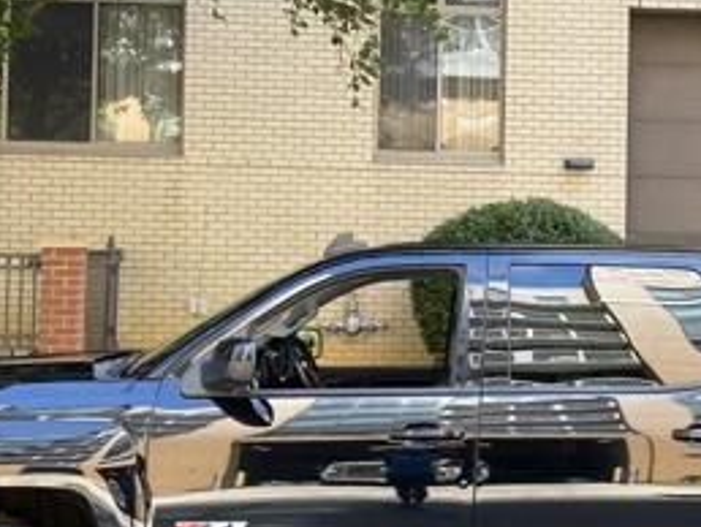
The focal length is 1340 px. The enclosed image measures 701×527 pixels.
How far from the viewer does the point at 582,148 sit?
42.3ft

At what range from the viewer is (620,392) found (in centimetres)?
459

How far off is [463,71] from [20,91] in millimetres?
4337

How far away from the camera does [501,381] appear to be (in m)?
4.67

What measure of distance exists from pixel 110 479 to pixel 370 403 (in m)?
0.91

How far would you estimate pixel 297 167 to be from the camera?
42.9 feet

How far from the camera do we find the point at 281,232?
1310 centimetres

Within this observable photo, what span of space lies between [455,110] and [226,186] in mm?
2343

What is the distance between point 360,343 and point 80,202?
260 inches

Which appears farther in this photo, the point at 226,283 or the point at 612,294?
the point at 226,283

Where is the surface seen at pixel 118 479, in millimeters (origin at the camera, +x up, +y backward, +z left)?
(-725, -4690, 772)

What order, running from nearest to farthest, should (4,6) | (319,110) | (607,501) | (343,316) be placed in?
1. (607,501)
2. (343,316)
3. (4,6)
4. (319,110)

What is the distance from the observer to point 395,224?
1307 cm

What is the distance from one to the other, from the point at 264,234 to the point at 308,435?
28.1 feet

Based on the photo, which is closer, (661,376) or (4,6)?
(661,376)

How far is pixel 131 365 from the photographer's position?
16.5ft

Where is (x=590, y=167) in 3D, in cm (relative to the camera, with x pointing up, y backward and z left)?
(93, -1278, -232)

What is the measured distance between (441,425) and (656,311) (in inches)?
34.0

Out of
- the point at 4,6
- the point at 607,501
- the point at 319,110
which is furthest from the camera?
the point at 319,110

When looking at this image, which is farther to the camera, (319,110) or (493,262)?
(319,110)

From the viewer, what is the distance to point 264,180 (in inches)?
516

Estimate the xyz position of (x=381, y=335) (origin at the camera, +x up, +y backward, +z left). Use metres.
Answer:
(-0.40, -7.64, -0.18)

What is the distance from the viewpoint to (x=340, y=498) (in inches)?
182
